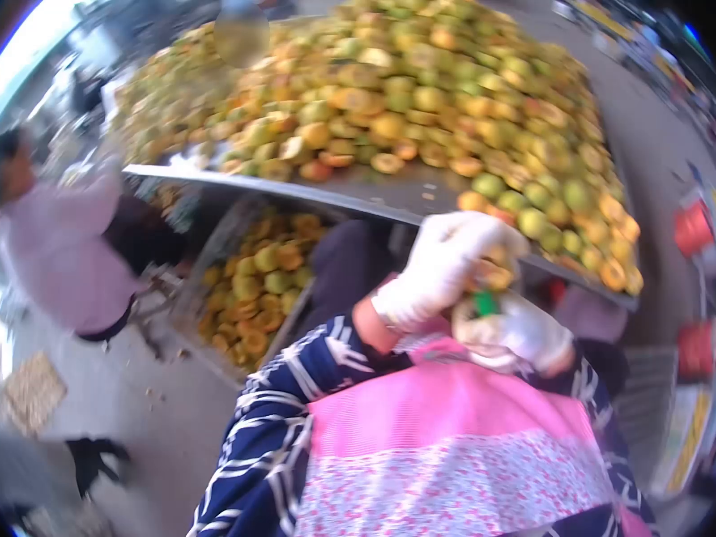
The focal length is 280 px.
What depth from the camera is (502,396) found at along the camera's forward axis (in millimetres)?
213

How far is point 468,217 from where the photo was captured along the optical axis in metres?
0.232

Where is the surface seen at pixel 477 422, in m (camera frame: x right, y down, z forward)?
(0.100, 0.126, 0.186)

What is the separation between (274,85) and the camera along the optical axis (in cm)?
60.8

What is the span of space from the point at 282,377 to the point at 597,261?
667 mm

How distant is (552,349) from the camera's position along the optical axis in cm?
23.8

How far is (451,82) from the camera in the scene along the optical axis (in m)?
0.485

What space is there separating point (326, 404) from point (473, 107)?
59.6 centimetres

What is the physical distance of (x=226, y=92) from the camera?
70.7cm

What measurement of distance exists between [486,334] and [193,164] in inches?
33.90

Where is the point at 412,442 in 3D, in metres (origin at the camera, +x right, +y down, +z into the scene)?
(0.043, 0.134, 0.179)

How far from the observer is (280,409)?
25.5cm

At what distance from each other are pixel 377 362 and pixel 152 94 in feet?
4.279

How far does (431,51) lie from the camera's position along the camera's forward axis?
0.459 metres

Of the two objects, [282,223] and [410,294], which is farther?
[282,223]

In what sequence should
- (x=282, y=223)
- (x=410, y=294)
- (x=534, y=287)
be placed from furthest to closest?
(x=282, y=223) > (x=534, y=287) > (x=410, y=294)

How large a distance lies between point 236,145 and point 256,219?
0.354 meters

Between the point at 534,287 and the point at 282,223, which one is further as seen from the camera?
the point at 282,223

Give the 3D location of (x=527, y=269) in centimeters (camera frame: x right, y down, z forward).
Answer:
(42.4, -0.2, 59.7)

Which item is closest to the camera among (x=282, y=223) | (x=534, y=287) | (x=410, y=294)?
(x=410, y=294)

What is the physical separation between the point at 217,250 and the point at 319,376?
644 mm

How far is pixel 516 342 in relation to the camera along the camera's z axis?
0.761 ft
